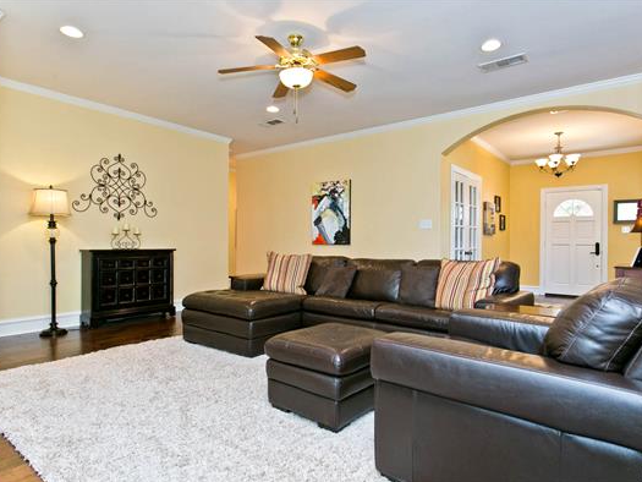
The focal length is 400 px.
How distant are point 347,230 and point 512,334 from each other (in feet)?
14.0

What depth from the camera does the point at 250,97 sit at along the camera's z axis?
15.3ft

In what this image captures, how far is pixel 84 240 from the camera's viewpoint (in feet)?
16.3

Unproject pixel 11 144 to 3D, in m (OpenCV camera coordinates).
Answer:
(-3.36, -1.05, 4.37)

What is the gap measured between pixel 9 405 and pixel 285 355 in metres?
1.75

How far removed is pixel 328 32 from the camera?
3189 mm

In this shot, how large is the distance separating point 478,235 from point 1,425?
6.41m

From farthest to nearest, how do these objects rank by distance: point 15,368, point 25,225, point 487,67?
1. point 25,225
2. point 487,67
3. point 15,368

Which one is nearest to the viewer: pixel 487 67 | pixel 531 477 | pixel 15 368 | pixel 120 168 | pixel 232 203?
pixel 531 477

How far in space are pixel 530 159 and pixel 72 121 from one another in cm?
803

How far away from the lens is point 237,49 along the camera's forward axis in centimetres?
352

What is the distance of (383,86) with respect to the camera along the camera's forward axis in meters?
4.30

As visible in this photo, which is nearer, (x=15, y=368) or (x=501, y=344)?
(x=501, y=344)

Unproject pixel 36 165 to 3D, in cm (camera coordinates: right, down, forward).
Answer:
(-324, -86, 457)

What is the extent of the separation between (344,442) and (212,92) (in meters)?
3.94

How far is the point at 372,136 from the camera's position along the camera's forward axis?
19.6ft

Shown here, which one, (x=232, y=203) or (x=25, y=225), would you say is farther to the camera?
(x=232, y=203)

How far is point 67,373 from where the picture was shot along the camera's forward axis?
122 inches

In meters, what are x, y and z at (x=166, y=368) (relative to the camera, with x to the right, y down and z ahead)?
(-1.24, 1.03, 3.22)

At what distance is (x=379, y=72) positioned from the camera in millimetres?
3971

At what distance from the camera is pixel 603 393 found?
1.17m

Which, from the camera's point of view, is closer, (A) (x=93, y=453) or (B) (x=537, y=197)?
(A) (x=93, y=453)

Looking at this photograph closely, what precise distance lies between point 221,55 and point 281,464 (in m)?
3.34
